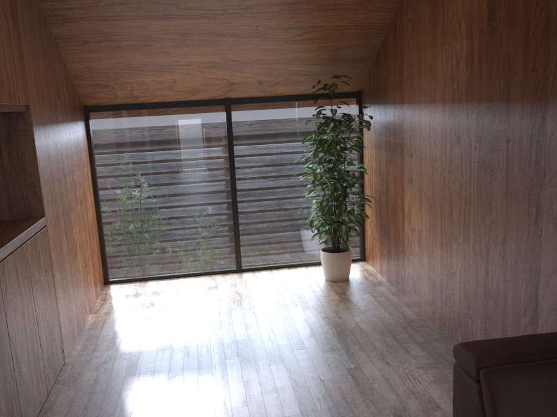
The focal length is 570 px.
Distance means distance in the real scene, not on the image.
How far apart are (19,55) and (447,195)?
256cm

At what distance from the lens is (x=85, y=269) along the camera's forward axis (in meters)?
4.25

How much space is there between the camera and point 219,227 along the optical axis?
508cm

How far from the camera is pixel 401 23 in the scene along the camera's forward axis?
3.98 m

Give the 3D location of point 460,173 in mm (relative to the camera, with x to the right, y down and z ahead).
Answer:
(1036, -200, 3251)

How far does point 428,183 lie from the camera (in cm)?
370

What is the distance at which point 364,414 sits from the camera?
2.70 m

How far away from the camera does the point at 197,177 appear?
4.98 metres

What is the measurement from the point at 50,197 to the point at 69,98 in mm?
1080

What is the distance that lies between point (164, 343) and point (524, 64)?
2.63m

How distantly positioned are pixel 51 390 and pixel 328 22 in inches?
119

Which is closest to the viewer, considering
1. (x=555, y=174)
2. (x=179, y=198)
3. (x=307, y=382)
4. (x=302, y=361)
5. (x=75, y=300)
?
(x=555, y=174)

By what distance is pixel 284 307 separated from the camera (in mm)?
4202

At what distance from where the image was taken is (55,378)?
3203mm

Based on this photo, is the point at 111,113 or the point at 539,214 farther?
the point at 111,113

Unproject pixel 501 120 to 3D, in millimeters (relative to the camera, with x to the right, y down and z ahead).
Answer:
(1083, -428, 2774)

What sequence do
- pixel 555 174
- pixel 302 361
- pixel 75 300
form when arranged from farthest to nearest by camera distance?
pixel 75 300, pixel 302 361, pixel 555 174

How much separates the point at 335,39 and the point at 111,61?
1.68 meters

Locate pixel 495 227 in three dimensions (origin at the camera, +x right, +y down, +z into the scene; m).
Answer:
(1.11, 0.10, 2.90)

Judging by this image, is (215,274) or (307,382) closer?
(307,382)

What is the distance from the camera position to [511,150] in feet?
8.88

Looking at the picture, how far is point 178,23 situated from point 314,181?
1.55 metres
